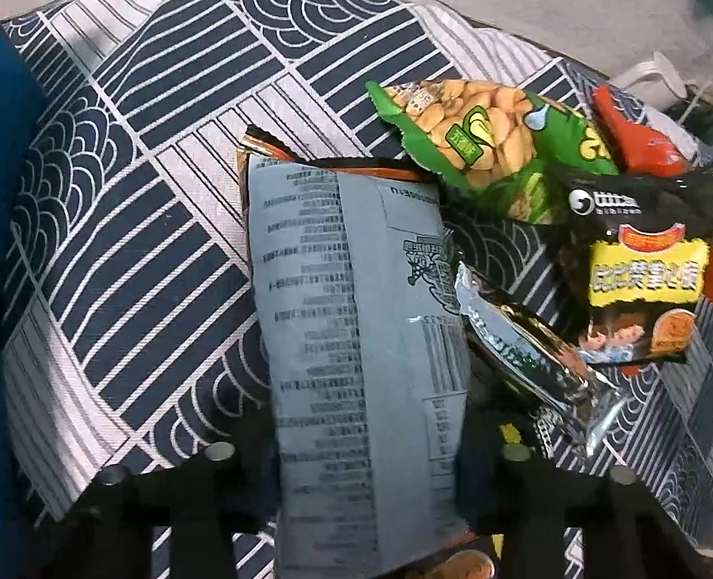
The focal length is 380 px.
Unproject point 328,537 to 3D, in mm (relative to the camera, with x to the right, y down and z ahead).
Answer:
(-7, 63, 79)

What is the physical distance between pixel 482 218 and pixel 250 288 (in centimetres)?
11.4

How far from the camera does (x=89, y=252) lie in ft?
0.37

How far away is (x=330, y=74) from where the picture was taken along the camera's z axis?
0.15m

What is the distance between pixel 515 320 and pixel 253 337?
0.333ft

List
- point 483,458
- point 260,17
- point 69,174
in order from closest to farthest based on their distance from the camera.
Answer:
point 483,458 → point 69,174 → point 260,17

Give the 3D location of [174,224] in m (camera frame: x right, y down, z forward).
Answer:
(-0.067, -0.024, 0.124)

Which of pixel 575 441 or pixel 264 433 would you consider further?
pixel 575 441

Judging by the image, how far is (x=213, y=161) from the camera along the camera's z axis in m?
0.13

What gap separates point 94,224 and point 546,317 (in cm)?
21.5

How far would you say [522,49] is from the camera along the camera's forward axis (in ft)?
0.57

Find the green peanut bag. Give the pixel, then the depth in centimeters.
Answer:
(488, 148), 12.1 centimeters

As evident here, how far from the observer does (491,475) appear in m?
0.07

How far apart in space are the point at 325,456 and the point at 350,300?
40 millimetres

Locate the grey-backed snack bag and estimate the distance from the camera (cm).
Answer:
[361,337], 9.2 cm

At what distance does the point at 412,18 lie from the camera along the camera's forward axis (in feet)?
0.51

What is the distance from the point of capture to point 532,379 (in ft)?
0.45

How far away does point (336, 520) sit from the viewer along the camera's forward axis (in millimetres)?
80

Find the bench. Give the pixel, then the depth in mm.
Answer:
(135, 264), 118 mm

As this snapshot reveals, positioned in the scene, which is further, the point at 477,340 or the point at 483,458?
the point at 477,340
